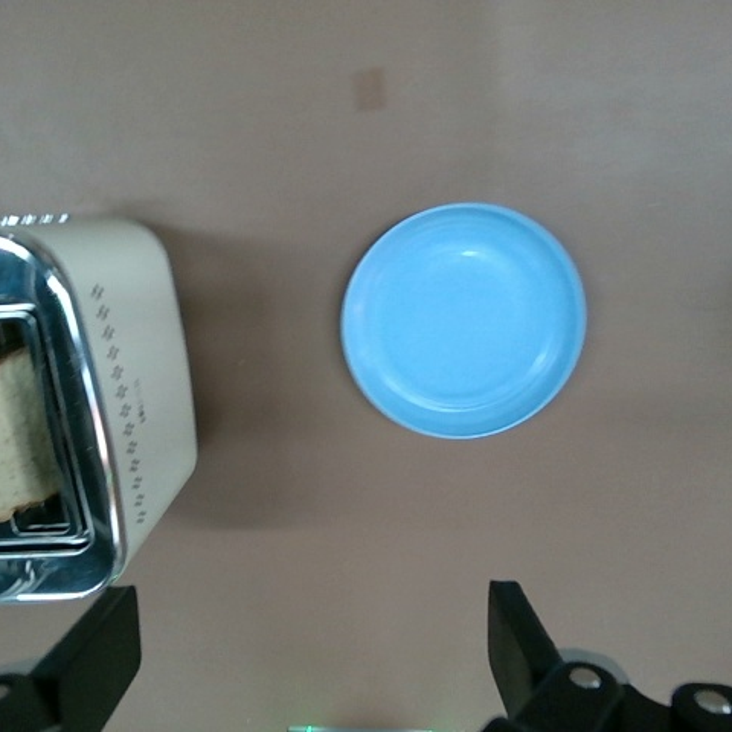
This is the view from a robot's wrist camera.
**From the camera's view, to sweep the toaster away from the gripper, do you sweep to the right?
Options: no | yes**
no

**In a 1x2 grid whose cells are indexed by increasing x, which cell contains the toaster, column 0 or column 1?
Options: column 0 | column 1**
column 0

